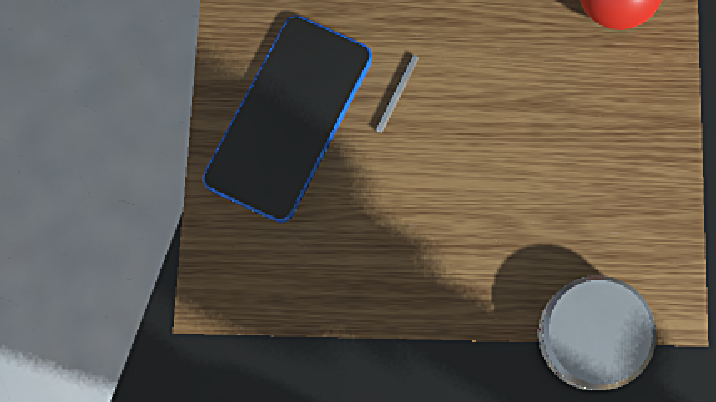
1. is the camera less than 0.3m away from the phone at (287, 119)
No
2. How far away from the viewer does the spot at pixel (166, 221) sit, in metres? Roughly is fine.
1.67m
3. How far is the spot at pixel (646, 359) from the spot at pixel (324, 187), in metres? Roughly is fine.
0.28m
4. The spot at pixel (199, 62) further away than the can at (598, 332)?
Yes
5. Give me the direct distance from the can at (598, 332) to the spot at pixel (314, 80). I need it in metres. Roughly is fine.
0.30m
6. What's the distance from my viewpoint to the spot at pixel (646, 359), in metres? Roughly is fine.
0.66m
